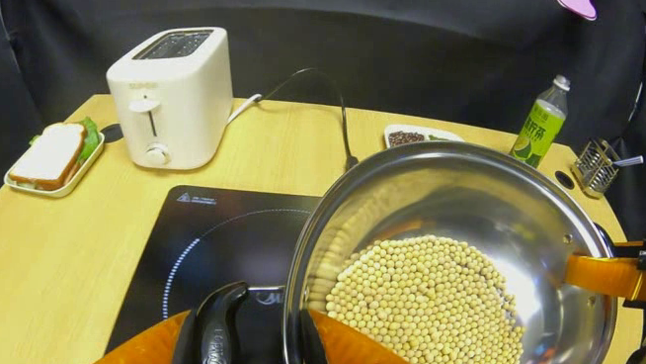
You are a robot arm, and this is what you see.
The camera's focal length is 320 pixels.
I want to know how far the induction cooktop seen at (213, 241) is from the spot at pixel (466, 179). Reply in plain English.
In the real scene, the induction cooktop seen at (213, 241) and the spot at pixel (466, 179) are separated by 8.3 inches, point to point.
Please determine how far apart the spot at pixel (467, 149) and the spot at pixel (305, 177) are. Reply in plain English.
Going straight from the spot at pixel (467, 149) to the spot at pixel (305, 177) covers 9.1 inches.
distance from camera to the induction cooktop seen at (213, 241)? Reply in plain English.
The induction cooktop seen at (213, 241) sits 10.0 inches from the camera.
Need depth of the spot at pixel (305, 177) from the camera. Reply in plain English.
From the lens, the spot at pixel (305, 177) is about 15.9 inches away.
